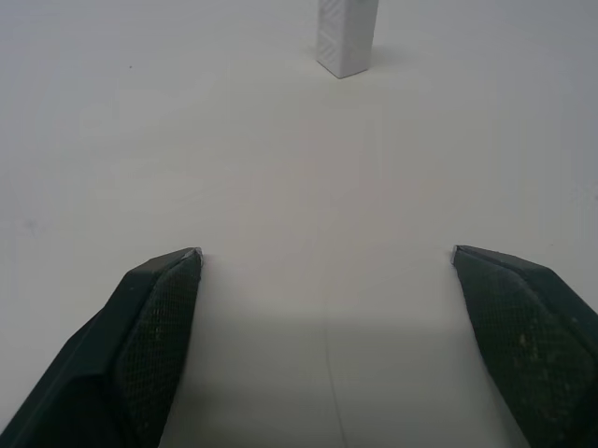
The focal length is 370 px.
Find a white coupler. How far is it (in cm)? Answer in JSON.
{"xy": [346, 38], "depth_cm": 15.0}
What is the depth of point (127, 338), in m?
0.061
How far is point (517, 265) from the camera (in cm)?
7.6
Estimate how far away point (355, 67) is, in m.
0.162
